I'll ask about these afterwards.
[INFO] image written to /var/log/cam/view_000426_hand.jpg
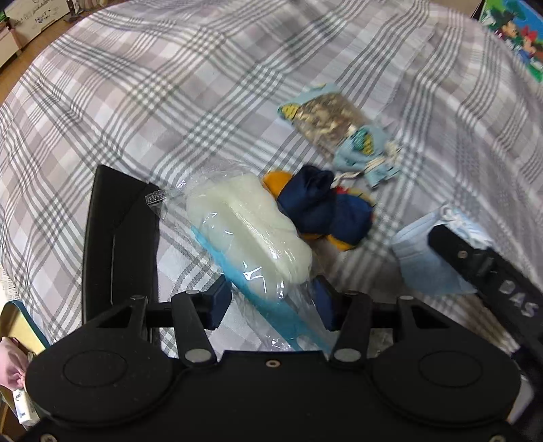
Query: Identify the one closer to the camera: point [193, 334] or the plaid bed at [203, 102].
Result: point [193, 334]
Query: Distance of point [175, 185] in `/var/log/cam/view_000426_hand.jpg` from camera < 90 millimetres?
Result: nope
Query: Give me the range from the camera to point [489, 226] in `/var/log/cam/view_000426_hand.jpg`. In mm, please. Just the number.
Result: 231
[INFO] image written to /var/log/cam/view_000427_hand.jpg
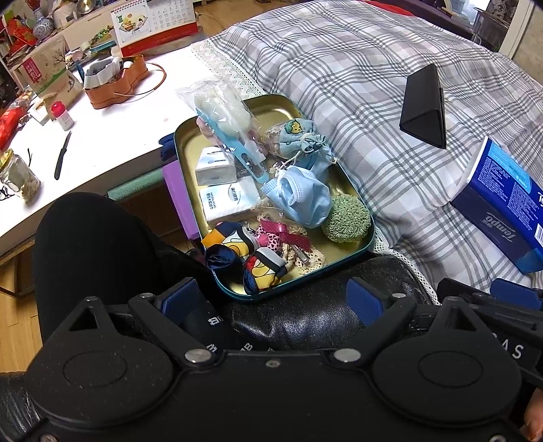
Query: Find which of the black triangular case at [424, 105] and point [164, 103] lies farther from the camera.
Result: point [164, 103]
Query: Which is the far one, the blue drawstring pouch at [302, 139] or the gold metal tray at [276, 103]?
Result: gold metal tray
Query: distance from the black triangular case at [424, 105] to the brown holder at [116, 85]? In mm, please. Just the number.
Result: 610
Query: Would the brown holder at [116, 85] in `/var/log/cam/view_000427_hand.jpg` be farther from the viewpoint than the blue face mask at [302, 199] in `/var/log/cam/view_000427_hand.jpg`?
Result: yep
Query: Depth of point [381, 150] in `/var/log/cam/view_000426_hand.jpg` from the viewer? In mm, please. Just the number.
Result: 204
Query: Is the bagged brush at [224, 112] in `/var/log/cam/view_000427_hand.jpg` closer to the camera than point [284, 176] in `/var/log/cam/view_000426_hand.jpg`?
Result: nope
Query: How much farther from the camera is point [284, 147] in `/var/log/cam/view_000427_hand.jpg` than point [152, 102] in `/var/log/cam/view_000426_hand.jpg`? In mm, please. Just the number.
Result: 66
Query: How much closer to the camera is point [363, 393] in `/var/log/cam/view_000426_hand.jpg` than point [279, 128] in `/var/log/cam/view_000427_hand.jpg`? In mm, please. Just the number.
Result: 264
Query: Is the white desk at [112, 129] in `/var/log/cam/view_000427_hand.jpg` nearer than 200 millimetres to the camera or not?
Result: nope
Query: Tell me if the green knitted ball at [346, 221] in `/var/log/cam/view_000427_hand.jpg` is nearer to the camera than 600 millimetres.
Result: yep
